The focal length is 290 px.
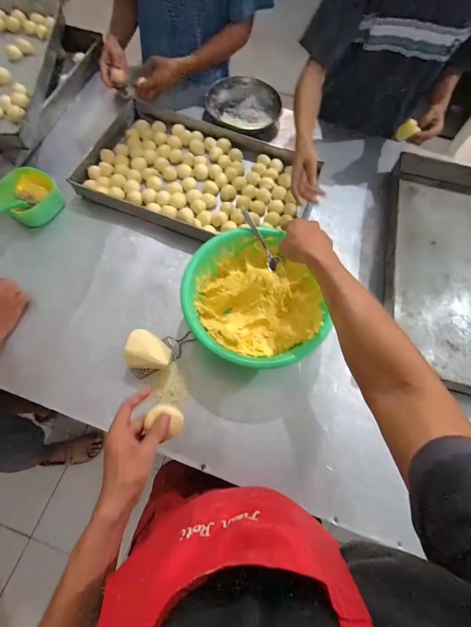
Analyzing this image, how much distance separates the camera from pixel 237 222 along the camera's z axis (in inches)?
31.65

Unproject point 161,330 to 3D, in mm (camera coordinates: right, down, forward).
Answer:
(-182, 43, 708)

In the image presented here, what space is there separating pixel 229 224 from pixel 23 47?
35.77 inches

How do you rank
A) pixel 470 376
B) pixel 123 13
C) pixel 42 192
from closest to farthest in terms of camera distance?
pixel 470 376, pixel 42 192, pixel 123 13

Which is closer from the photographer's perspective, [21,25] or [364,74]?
[364,74]

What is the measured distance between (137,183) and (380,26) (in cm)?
73.1

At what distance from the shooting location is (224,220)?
77.2 centimetres

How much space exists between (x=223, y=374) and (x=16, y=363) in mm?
459

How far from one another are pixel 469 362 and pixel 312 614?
70.3 cm

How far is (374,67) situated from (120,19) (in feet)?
2.762

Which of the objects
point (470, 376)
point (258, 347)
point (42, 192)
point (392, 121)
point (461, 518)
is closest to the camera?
point (461, 518)

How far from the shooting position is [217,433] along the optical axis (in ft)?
1.948

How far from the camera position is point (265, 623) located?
7.88 inches

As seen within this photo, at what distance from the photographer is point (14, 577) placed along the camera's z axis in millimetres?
1195

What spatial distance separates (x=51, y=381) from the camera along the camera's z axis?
0.648 metres

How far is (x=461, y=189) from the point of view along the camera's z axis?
32.34 inches

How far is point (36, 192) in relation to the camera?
0.748 metres

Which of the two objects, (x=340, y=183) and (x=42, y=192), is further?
(x=340, y=183)

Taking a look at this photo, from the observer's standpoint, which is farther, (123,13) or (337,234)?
(123,13)

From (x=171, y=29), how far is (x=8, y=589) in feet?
7.196

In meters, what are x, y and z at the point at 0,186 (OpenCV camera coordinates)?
(-0.594, -0.322, 0.727)

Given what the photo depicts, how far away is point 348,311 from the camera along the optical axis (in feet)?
1.332

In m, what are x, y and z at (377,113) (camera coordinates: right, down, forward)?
(0.409, -0.578, 0.829)
